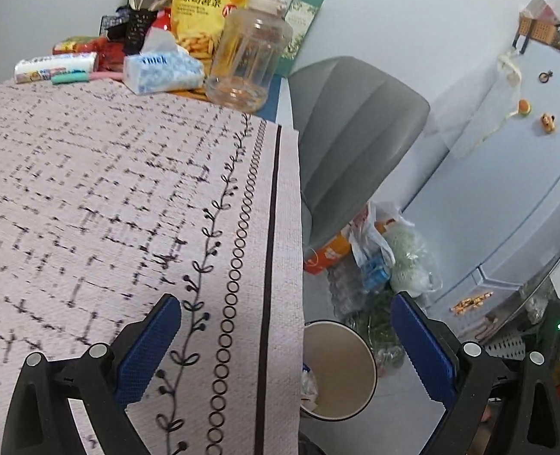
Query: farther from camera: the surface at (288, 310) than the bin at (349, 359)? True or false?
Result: False.
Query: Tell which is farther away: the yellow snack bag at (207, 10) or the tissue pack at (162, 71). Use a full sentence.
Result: For the yellow snack bag at (207, 10) versus the tissue pack at (162, 71), the deeper object is the yellow snack bag.
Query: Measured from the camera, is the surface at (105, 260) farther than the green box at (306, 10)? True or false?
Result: False.
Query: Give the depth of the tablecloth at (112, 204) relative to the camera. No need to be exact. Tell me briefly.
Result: The tablecloth at (112, 204) is at a depth of 21 cm.
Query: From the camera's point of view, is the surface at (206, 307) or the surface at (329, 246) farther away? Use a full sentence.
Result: Seen from the camera, of the surface at (329, 246) and the surface at (206, 307) the further one is the surface at (329, 246).
